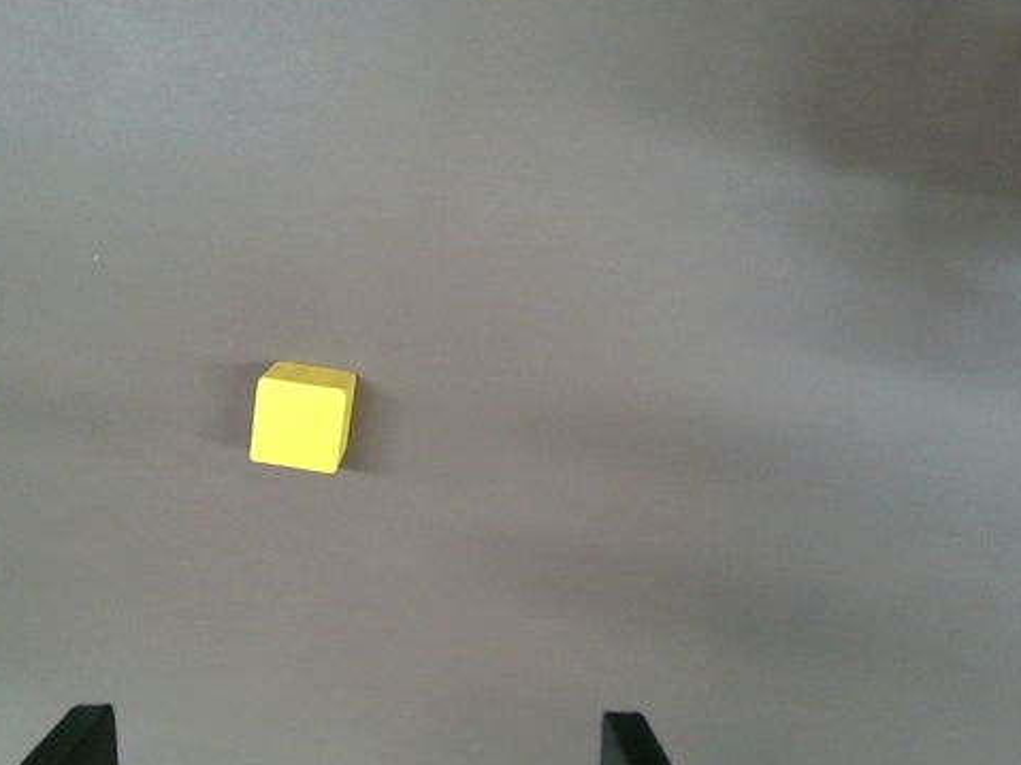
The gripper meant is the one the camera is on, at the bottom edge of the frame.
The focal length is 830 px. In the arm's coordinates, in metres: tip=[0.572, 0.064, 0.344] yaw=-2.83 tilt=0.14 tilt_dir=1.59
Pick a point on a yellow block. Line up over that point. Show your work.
Yellow block: at (303, 416)
Where the gripper would land: (419, 390)
Gap right in the image ~ -0.062 m
Gap up in the image ~ -0.004 m
Image right, in the arm's axes = (cos(yaw), sin(yaw)) = (cos(-2.83), sin(-2.83)) = (-0.952, -0.307)
Image up, in the arm's axes = (-sin(yaw), cos(yaw)) = (0.307, -0.952)
Move = gap right * image right + gap up * image up = -0.062 * (-0.952, -0.307) + (-0.004) * (0.307, -0.952) = (0.058, 0.023) m
Target = tip + move = (0.572, 0.064) + (0.058, 0.023) = (0.630, 0.087) m
Length of the move = sqrt(0.058**2 + 0.023**2) = 0.062 m
Lined up already (within 0.02 m)? 0.062 >= 0.02, so no
